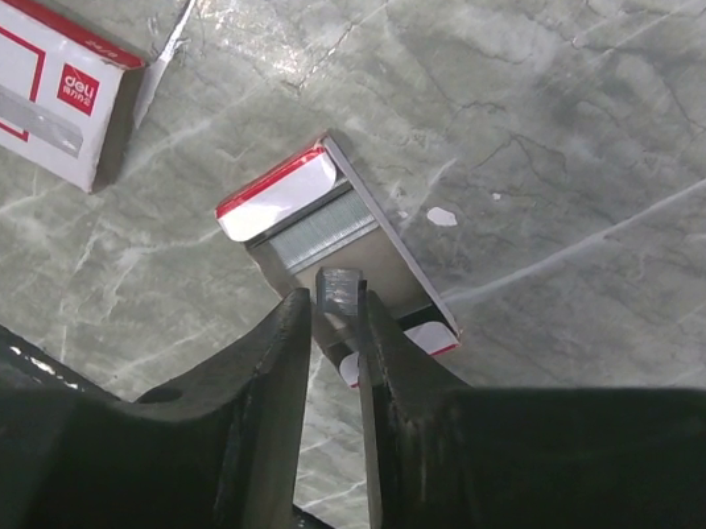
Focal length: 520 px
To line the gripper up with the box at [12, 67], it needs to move 82 mm left.
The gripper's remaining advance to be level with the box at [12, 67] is 36 mm.
